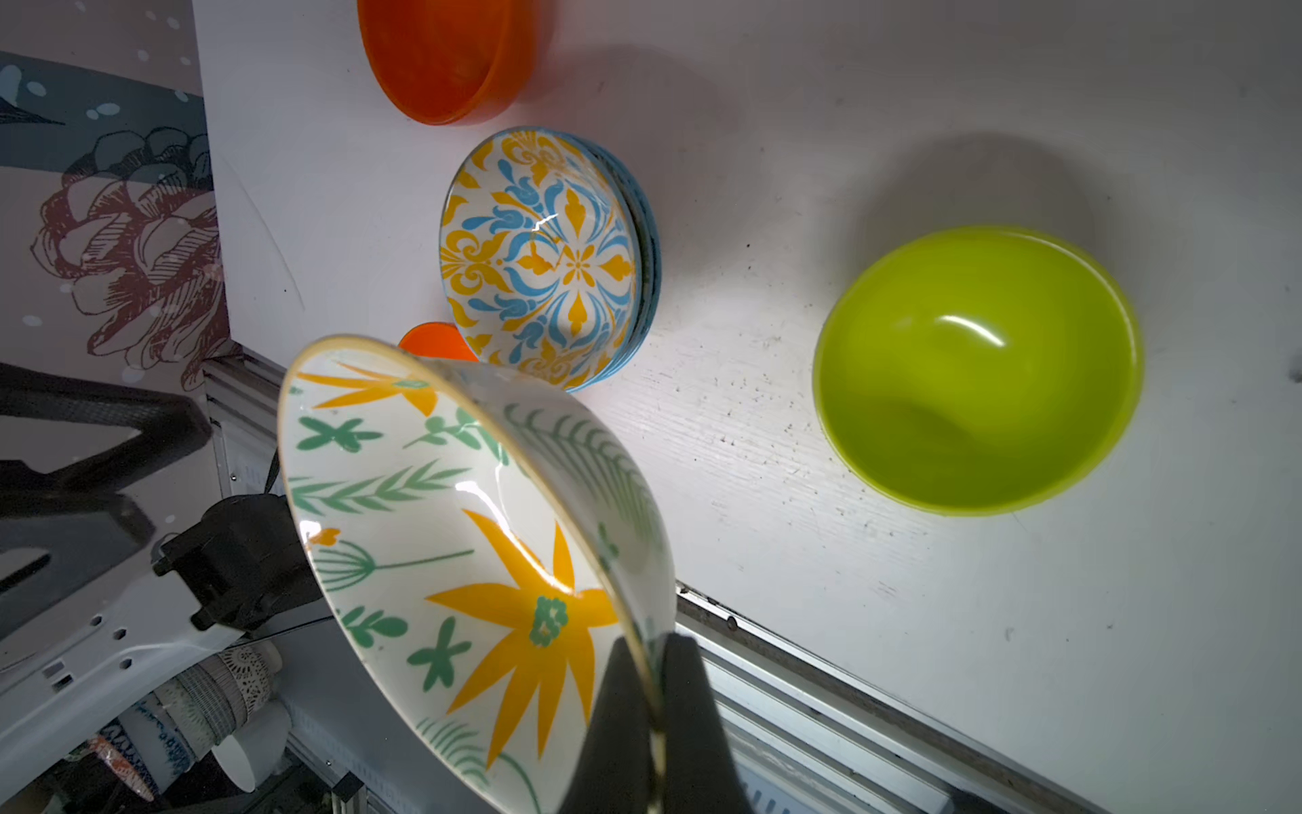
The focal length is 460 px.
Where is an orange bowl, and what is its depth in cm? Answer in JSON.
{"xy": [449, 52], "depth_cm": 27.6}
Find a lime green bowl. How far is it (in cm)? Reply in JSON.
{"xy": [978, 360], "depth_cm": 21.7}
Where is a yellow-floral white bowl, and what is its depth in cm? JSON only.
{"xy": [477, 515], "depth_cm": 14.5}
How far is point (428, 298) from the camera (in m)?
0.36
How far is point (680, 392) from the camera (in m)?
0.30
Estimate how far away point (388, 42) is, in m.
0.26
